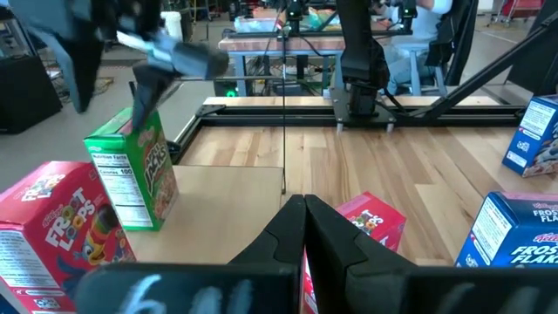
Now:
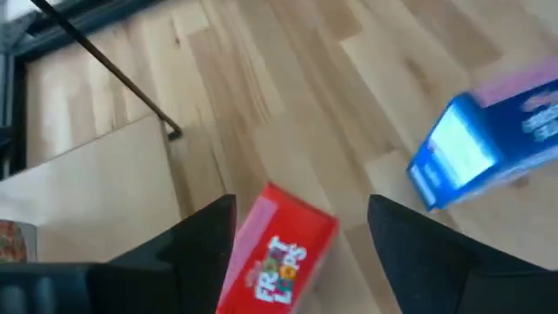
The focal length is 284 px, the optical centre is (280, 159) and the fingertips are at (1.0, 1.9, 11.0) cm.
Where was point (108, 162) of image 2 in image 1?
[241, 179]
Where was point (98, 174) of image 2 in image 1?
[231, 182]
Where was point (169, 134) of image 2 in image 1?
[281, 188]
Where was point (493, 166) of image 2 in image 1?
[511, 227]
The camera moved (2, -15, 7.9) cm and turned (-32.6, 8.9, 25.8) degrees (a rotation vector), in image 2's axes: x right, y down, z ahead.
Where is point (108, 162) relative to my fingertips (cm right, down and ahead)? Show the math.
Match in image 1: (241, 179)
Lens distortion: small
With the camera's turn undone = (241, 179) rotated by (32.6, -8.9, -25.8) degrees = (162, 38)
Disparity in y = 38 - 162 = -124 px
Pixels from centre = 38 - 159 = -121 px
Depth = (focal length × move down - pixels from centre × move ahead) / disparity = (284 × (-15) - (-121) × 7.9) / (-124) = (-4260 - (-955.9)) / (-124) = -3304.1 / (-124) = 26.6 cm
Right of the camera ≈ -16.4 cm
Down from the camera ≈ 0.3 cm
Offset = (right, down, depth) - fingertips = (-16.4, 0.3, 26.6) - (1.0, 1.9, 11.0) = (-17.4, -1.6, 15.6) cm
Between the fingers? no
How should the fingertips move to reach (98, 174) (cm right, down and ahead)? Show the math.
Match in image 1: (231, 182)
Lens distortion: small
With the camera's turn undone = (231, 182) rotated by (32.6, -8.9, -25.8) degrees = (154, 47)
Disparity in y = 47 - 174 = -127 px
Pixels from centre = 47 - 159 = -112 px
Depth = (focal length × move down - pixels from centre × move ahead) / disparity = (284 × (-15) - (-112) × 7.9) / (-127) = (-4260 - (-884.8)) / (-127) = -3375.2 / (-127) = 26.6 cm
Right of the camera ≈ -17.4 cm
Down from the camera ≈ 1.4 cm
Offset = (right, down, depth) - fingertips = (-17.4, 1.4, 26.6) - (1.0, 1.9, 11.0) = (-18.4, -0.5, 15.6) cm
Between the fingers? no
